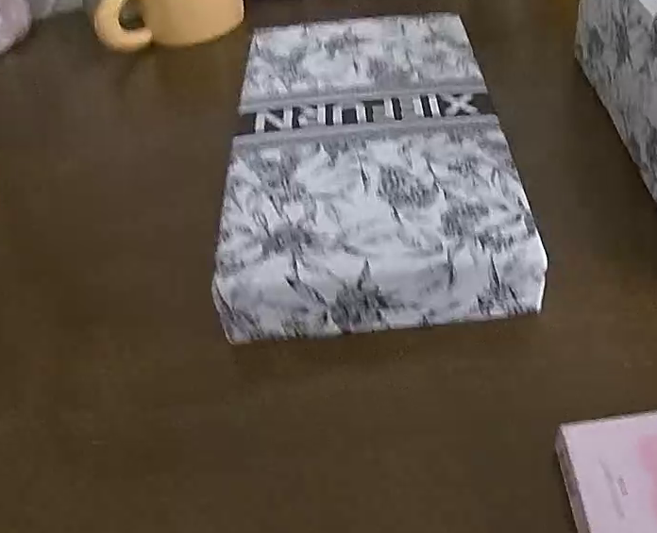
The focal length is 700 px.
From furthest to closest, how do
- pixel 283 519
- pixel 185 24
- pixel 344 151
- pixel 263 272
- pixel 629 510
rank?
pixel 185 24 > pixel 344 151 > pixel 263 272 > pixel 283 519 > pixel 629 510

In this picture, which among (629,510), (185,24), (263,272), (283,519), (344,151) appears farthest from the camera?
(185,24)

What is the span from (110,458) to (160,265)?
123 millimetres

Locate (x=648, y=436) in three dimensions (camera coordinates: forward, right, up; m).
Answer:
(0.261, 0.129, -0.067)

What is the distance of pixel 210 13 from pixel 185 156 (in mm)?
186

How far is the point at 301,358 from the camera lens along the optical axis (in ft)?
1.101

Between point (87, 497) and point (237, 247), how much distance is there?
0.136 metres

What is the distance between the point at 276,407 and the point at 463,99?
21.8 centimetres

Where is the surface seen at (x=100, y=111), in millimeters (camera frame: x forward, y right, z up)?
(536, -183, 127)

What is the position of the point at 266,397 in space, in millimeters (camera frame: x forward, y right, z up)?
(321, -29, -59)

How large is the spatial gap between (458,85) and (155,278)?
0.214 meters

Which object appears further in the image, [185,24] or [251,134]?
[185,24]

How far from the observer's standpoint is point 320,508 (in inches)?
10.96

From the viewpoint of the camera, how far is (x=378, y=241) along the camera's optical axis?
0.330 m

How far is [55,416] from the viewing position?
33.1 cm

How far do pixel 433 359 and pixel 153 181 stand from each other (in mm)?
233

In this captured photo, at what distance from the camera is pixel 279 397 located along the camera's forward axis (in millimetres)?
320

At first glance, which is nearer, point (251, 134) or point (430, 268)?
point (430, 268)

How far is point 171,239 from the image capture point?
0.410 m

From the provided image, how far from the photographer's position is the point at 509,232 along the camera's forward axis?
325mm

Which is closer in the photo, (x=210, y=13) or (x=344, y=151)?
(x=344, y=151)

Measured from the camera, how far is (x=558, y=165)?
1.378ft

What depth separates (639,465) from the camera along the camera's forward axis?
0.827 feet
